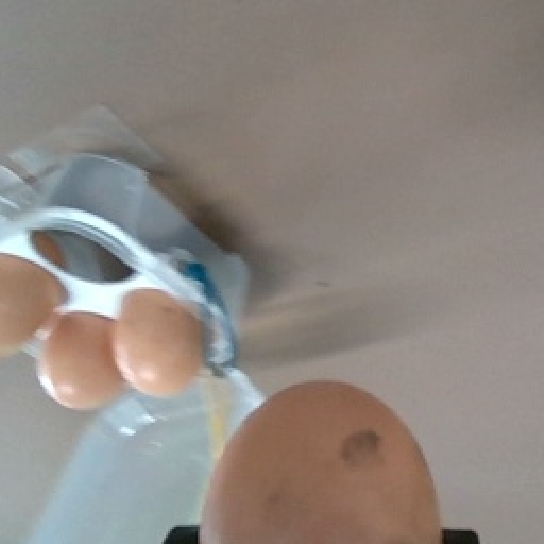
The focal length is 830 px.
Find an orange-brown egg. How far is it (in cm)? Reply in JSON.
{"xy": [75, 368], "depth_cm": 34.2}
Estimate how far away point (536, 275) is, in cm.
33.2
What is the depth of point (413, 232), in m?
0.322
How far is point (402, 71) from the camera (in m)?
0.261
